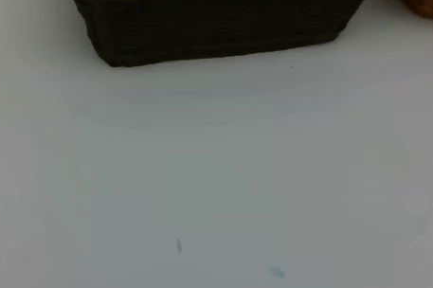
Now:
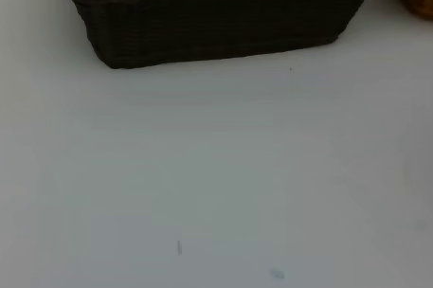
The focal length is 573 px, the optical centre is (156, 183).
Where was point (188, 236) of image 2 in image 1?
[188, 234]
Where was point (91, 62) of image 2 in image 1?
[91, 60]
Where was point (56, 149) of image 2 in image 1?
[56, 147]
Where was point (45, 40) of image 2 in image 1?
[46, 38]
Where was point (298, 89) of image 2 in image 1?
[299, 87]
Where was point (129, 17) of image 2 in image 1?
[129, 15]
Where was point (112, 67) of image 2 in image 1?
[112, 65]
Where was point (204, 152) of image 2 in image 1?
[204, 150]
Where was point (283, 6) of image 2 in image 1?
[284, 4]
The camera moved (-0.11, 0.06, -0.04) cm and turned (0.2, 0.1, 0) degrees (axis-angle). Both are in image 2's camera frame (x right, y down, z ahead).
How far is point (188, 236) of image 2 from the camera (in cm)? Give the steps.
In image 1: (188, 234)
Lens distortion: small
With the camera's turn undone = (188, 234) rotated by (-0.2, -0.1, 0) degrees = (187, 236)
Disparity in x = 187 - 188 = -1 px, too small to triangulate
Depth by eye: about 43.5 cm
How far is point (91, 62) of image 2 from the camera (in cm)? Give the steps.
In image 1: (91, 60)
Lens distortion: small
With the camera's turn undone = (91, 60) rotated by (-0.2, -0.1, 0) degrees = (90, 62)
Disparity in x = 90 - 91 = -1 px, too small to triangulate
Depth by eye: about 54.5 cm
